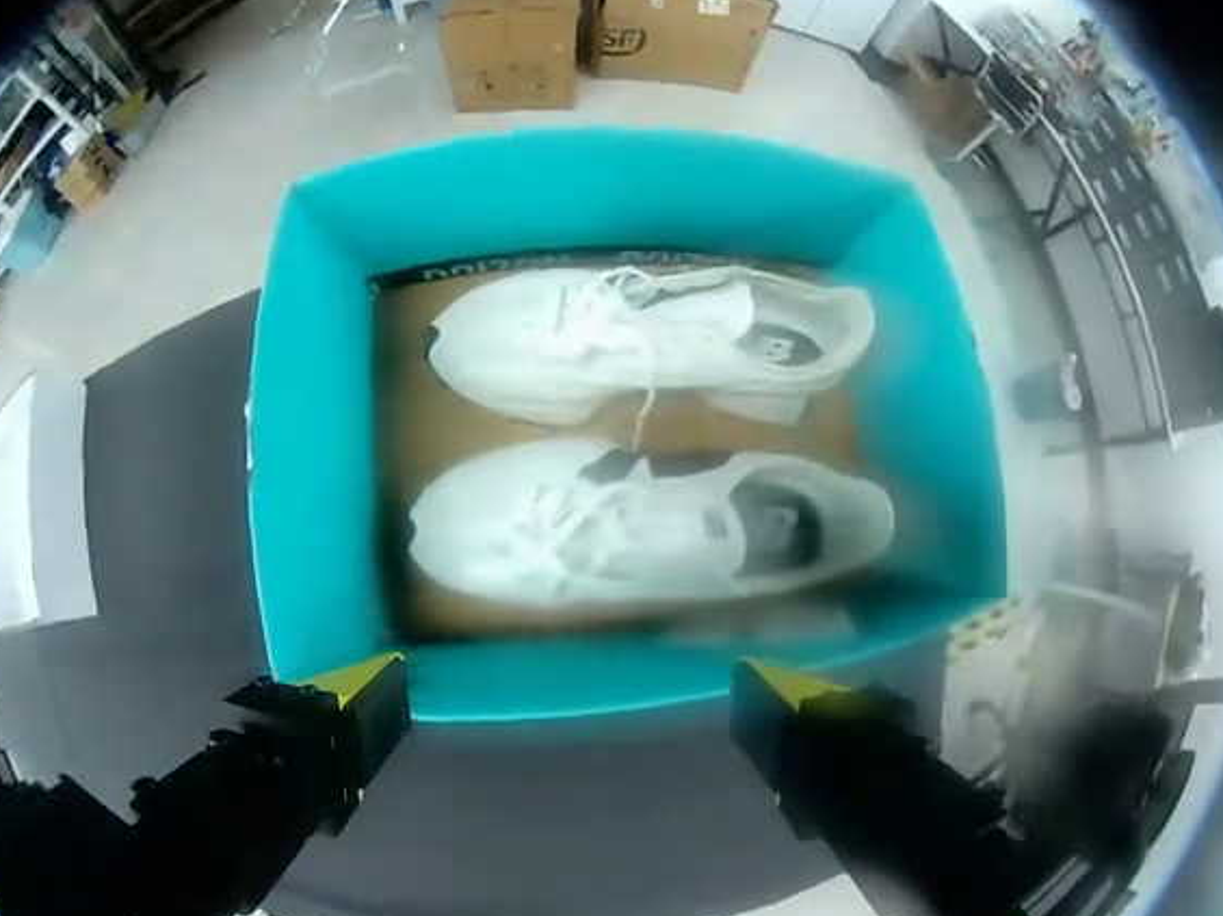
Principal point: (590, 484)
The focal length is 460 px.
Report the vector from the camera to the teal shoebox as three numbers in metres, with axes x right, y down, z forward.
(-0.016, -0.188, 0.234)
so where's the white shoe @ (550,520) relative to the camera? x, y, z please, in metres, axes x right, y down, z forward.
(-0.013, 0.013, 0.237)
